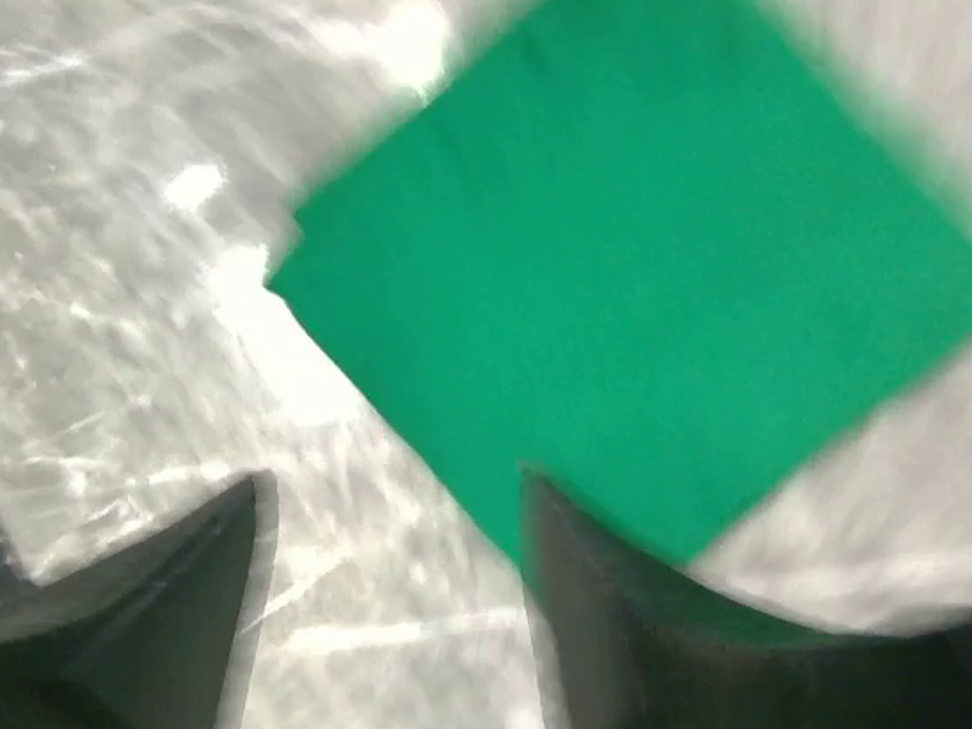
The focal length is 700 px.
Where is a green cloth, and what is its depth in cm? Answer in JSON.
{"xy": [631, 269], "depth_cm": 25.9}
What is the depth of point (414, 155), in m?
0.287
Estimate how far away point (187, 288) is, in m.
0.316
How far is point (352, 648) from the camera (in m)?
0.308
